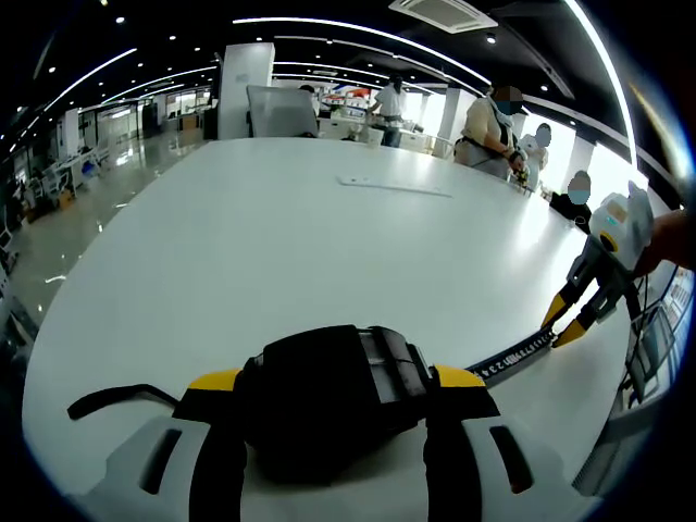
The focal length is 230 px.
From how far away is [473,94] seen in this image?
12.232 ft

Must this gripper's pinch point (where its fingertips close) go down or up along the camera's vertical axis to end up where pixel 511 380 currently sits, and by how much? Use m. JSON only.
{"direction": "down", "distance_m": 0.048}

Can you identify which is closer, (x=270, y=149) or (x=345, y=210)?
(x=345, y=210)

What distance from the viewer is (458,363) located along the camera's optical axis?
0.169 meters

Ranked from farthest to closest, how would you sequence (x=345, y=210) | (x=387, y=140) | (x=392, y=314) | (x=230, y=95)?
1. (x=230, y=95)
2. (x=387, y=140)
3. (x=345, y=210)
4. (x=392, y=314)

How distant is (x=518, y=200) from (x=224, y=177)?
3.606 feet

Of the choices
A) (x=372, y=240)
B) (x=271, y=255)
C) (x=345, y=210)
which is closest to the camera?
(x=271, y=255)

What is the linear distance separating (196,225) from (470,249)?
16.04 inches

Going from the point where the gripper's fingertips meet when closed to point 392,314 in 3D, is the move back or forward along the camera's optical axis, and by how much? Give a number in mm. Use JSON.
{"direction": "forward", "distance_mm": 89}

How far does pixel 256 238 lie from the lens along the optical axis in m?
0.263

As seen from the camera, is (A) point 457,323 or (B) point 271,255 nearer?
(A) point 457,323

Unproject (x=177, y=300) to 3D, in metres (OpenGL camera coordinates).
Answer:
(-0.152, -0.031, -0.171)

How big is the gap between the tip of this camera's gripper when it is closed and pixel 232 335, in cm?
10.0

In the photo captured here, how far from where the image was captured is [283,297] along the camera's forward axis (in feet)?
0.655

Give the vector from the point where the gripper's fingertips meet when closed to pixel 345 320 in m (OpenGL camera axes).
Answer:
(-0.002, 0.013, -0.077)

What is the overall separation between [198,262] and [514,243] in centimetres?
55.3

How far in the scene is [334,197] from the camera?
39.0 cm

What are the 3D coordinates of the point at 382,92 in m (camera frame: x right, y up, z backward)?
(0.462, 2.046, -2.130)

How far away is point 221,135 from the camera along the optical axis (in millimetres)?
3263

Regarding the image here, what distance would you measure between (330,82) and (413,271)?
6800 millimetres

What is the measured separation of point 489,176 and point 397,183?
3.236 feet

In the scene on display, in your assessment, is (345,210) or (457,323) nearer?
(457,323)

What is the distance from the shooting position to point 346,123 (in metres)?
2.585

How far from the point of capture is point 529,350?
0.172 metres

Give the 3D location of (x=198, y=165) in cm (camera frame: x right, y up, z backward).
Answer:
(-38.8, 27.1, -48.9)

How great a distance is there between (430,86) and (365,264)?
696.6 centimetres

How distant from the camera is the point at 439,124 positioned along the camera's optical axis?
184.46 inches
